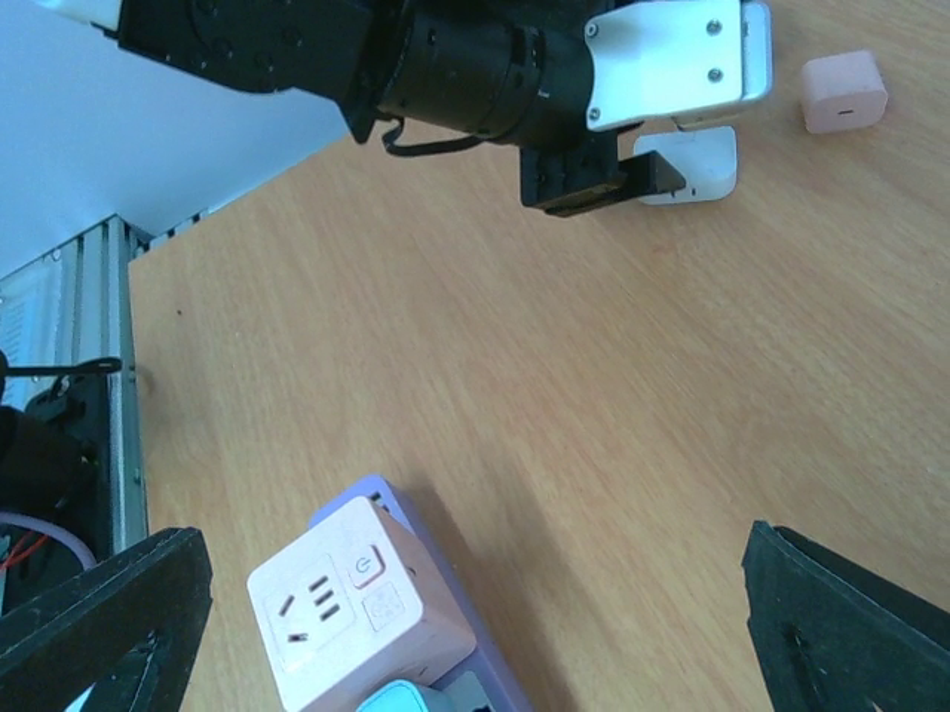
(1) Cropping slivers off the image's lower edge, which object is lost sooner, the pale pink cube socket at pixel <842, 85> or the white adapter at pixel <358, 614>?
A) the pale pink cube socket
B) the white adapter
Solution: B)
(2) If the white adapter at pixel <358, 614> were nudged slightly rightward in the image, would it get farther sideways from the pale pink cube socket at pixel <842, 85>?
A) no
B) yes
Solution: A)
(3) Tapping the white adapter at pixel <358, 614> on its right side as the camera sees it: will that move the white adapter at pixel <358, 614> away from the pale pink cube socket at pixel <842, 85>?
A) yes
B) no
Solution: A)
(4) Using screen coordinates where y increases downward, is the dy needed to move a cursor from the white adapter at pixel <358, 614> to the pale pink cube socket at pixel <842, 85> negative or positive?
A) positive
B) negative
Solution: B)
